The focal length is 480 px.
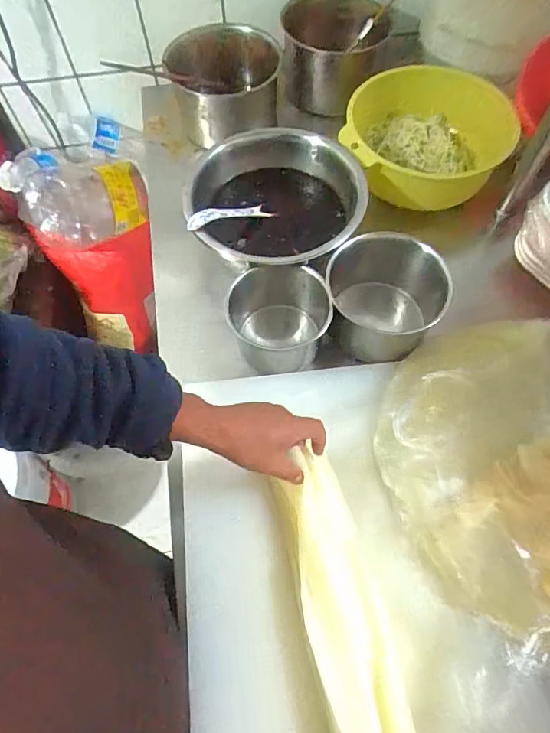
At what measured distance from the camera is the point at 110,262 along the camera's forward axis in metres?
1.108

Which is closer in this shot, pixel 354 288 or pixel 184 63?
pixel 354 288

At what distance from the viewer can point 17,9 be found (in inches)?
35.96

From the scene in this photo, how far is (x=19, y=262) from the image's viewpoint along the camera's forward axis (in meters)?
1.090

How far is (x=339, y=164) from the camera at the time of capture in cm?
74.1

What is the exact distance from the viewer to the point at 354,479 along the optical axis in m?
0.609

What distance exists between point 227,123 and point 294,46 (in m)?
0.206

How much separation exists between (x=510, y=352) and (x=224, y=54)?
0.727 meters

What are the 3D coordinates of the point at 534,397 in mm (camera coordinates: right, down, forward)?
(322, 39, 601)

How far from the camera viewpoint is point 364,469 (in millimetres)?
610

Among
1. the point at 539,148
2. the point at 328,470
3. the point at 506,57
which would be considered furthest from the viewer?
the point at 506,57

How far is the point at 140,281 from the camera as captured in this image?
1151mm

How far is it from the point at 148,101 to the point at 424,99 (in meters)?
0.556

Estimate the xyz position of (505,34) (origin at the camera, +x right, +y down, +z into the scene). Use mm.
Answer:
(404, -584, 849)

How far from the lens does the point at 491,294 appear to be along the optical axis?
0.800 meters

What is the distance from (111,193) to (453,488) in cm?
86.9

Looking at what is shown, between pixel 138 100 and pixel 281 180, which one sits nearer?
pixel 281 180

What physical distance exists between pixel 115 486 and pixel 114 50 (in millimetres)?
1124

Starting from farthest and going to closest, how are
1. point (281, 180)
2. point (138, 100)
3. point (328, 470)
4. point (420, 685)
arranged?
point (138, 100) → point (281, 180) → point (328, 470) → point (420, 685)

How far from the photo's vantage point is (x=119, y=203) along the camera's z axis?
1.021 metres

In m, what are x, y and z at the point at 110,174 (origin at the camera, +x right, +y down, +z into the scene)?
(-0.349, -0.409, 1.026)

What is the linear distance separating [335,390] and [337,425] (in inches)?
1.79

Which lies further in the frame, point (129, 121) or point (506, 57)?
point (129, 121)
